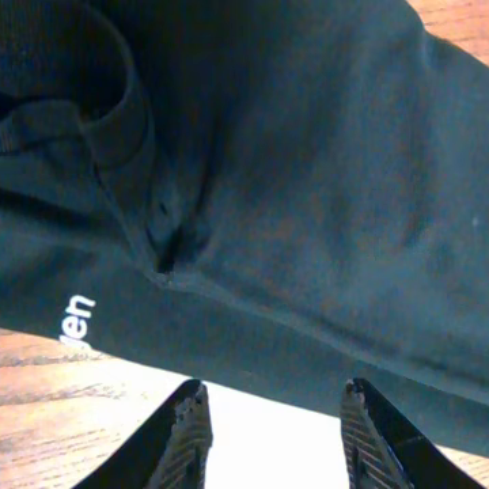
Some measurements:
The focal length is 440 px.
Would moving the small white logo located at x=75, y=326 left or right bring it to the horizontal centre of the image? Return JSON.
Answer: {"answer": "right"}
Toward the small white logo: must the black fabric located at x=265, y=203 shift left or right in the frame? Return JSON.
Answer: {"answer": "left"}
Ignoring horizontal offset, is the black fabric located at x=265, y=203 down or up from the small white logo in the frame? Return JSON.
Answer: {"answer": "up"}
